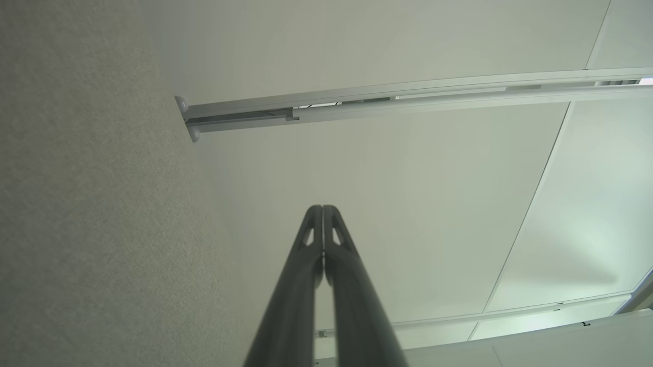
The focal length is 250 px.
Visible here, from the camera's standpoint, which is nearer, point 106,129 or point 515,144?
point 106,129

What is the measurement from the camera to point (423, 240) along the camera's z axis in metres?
0.840

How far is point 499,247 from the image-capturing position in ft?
2.898

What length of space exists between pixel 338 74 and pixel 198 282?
0.481 metres

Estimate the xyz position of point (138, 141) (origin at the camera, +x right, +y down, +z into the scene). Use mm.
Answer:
(-167, -32, 224)

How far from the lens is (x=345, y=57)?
1.792ft

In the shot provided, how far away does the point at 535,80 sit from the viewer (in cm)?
48.2

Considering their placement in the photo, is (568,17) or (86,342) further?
(568,17)

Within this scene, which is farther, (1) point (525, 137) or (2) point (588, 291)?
(2) point (588, 291)

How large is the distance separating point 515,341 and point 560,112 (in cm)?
105.7

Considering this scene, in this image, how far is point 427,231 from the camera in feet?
2.695

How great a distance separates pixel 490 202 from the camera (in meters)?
0.773

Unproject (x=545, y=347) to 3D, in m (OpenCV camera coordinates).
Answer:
(0.989, 0.762, 1.061)

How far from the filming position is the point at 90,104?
0.175 meters

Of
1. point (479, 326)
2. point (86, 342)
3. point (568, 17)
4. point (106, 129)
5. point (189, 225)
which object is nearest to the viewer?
point (86, 342)

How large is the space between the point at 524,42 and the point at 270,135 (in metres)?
0.632

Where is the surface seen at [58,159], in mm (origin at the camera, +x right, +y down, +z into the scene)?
(-163, -12, 148)

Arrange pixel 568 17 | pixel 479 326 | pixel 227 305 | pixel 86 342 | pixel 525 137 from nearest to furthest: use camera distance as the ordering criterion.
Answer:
pixel 86 342
pixel 227 305
pixel 568 17
pixel 525 137
pixel 479 326

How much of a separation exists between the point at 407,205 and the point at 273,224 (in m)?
0.414

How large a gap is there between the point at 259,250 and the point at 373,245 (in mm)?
381

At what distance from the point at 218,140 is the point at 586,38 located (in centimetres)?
92.3

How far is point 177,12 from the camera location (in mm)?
482

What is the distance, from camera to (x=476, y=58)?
0.565m
